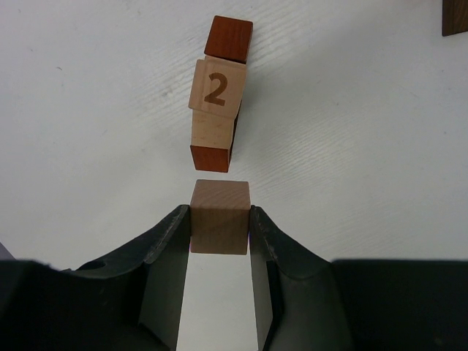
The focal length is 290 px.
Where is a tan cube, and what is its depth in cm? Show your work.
Pixel: (219, 235)
Edge pixels: (218, 253), (221, 180)
Size in pixels = √((221 - 218)² + (253 - 180)²) = 73 px
Real size ≈ 3.9 cm
Depth = focal length · real size / size in pixels = 290 · 3.9 / 73 = 15.5 cm
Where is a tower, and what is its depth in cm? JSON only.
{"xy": [216, 102], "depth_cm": 17.5}
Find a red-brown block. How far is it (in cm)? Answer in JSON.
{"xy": [212, 157], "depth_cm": 22.9}
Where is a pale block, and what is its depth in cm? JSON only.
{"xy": [213, 131], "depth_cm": 20.9}
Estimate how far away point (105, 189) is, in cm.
30.1
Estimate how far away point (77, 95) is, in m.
0.269
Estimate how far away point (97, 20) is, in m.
0.245
